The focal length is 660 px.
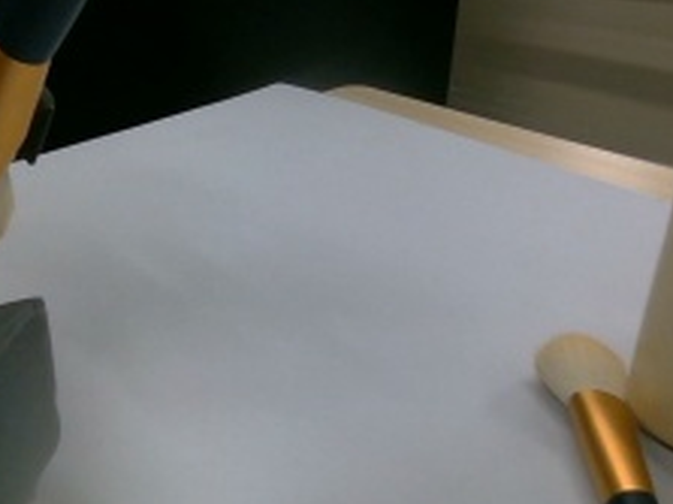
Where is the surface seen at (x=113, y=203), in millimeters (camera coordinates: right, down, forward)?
(-154, -33, 445)

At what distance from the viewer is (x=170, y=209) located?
433mm

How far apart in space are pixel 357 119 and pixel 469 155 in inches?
4.75

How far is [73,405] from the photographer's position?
274 mm

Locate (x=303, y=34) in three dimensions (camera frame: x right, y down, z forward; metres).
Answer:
(-0.061, -0.389, 1.190)

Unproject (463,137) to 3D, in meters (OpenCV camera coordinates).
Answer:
(0.100, -0.091, 0.529)

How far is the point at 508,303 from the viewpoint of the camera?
13.01 inches

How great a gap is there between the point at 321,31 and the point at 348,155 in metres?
0.785

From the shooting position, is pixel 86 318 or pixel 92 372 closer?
pixel 92 372

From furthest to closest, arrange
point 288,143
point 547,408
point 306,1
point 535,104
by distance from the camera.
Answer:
point 535,104
point 306,1
point 288,143
point 547,408

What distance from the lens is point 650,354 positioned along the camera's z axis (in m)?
0.233

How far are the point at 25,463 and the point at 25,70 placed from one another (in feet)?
0.417

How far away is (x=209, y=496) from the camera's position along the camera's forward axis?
231 millimetres

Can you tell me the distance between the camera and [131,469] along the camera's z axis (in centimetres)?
24.3

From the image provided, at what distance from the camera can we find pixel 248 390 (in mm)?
280

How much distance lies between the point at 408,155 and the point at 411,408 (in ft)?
0.886

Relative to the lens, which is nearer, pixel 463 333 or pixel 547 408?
pixel 547 408

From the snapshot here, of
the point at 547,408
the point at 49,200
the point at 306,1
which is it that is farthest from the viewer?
the point at 306,1

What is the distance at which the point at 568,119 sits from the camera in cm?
163.0

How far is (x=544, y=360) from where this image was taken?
0.269 meters

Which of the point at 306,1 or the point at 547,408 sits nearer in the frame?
the point at 547,408

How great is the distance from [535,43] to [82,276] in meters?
1.485

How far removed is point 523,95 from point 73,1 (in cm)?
165.6
